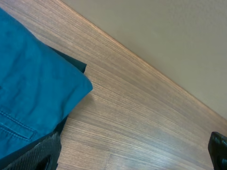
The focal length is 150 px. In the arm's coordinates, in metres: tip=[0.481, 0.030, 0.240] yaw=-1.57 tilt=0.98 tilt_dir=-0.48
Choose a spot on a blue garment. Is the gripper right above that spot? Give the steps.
Blue garment: pixel (23, 85)
Going straight down, the gripper lands at: (59, 142)
Gap right in the picture ≈ -0.074 m
Gap up in the picture ≈ 0.072 m
Picture right, in the arm's axes = (cos(yaw), sin(yaw)) = (cos(-1.57), sin(-1.57)) = (0.001, -1.000)
Picture up, in the arm's axes = (-sin(yaw), cos(yaw)) = (1.000, 0.001)
Move = gap right × picture right + gap up × picture up = -0.074 × (0.001, -1.000) + 0.072 × (1.000, 0.001) = (0.072, 0.074) m
New position = tip + move = (0.481, 0.030) + (0.072, 0.074) = (0.553, 0.104) m
Length of the move = √(0.072² + 0.074²) = 0.103 m
Lined up (within 0.02 m)? 0.103 ≥ 0.02, so no
